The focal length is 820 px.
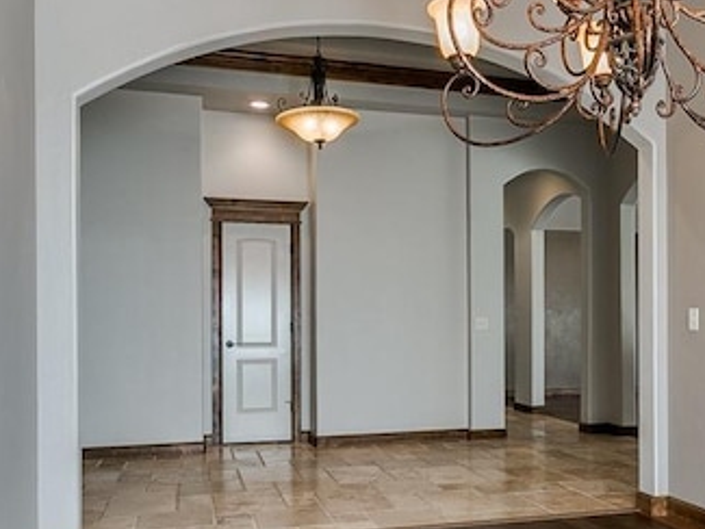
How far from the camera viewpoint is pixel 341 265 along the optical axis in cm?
762

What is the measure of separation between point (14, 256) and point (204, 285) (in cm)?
400

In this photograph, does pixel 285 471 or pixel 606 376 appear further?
pixel 606 376

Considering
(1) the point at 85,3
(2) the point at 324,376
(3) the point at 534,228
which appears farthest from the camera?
(3) the point at 534,228

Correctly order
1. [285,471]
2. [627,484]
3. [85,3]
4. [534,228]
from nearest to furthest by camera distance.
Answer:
[85,3] → [627,484] → [285,471] → [534,228]

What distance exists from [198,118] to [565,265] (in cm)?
756

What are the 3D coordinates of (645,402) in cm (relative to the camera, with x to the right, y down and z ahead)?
(172, 81, 459)

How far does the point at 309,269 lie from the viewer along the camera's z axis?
7918 mm

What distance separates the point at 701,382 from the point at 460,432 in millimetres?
3781

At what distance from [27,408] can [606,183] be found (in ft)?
20.2

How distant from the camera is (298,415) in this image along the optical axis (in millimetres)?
7879

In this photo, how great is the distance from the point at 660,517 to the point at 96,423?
4701 mm

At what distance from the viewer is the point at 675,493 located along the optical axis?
4361mm

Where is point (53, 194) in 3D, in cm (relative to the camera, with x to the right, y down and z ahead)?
(-133, -31, 396)

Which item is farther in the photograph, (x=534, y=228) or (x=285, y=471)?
(x=534, y=228)

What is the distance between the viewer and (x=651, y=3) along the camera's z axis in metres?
2.31

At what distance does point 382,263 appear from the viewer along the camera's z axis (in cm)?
769

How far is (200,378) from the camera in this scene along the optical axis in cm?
729

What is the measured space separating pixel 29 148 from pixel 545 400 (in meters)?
8.73

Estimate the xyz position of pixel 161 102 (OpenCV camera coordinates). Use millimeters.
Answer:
(-1580, -1354, 7334)

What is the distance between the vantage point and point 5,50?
3.40m

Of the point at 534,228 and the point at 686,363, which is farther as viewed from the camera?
the point at 534,228

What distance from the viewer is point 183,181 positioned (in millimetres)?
7345
